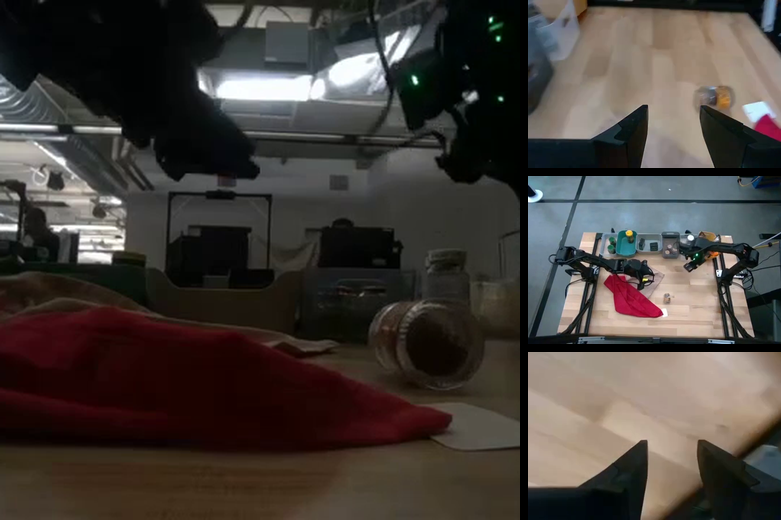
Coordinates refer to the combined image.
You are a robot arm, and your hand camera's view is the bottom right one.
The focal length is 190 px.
Q1. Before grasping the bins near x=779, y=467, does the gripper need to go left?
A1. No

Q2. With 8 cm more along my pointing direction, would I still be short of the bins near x=779, y=467?
A2. Yes

